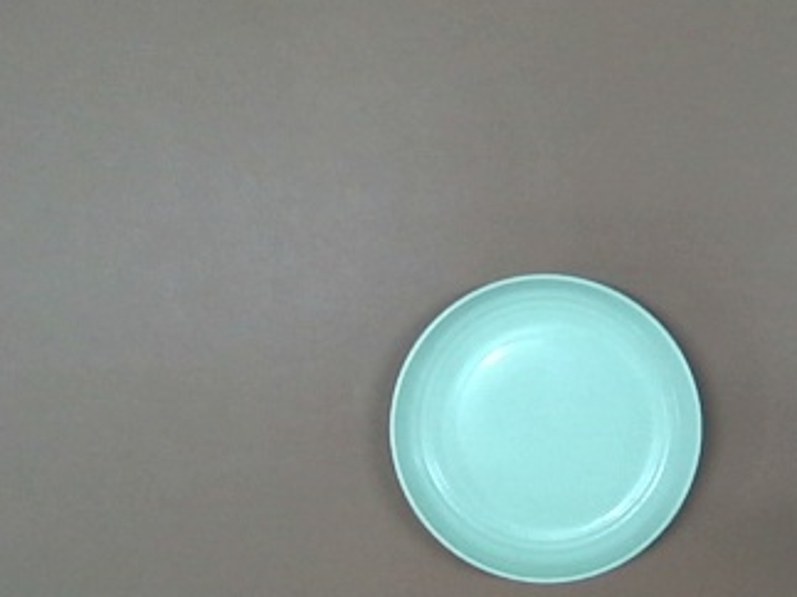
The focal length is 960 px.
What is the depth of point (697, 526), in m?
0.644
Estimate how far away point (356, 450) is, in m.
0.645
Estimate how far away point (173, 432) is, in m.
0.646
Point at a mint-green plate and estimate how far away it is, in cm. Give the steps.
Location: (546, 415)
Opposite edges: (391, 428), (699, 428)
Apparent size = 699 - 391 = 308 px
Actual size ≈ 19.9 cm
Distance from the camera = focal length × actual size / apparent size = 960 × 19.9 / 308 = 62.0 cm
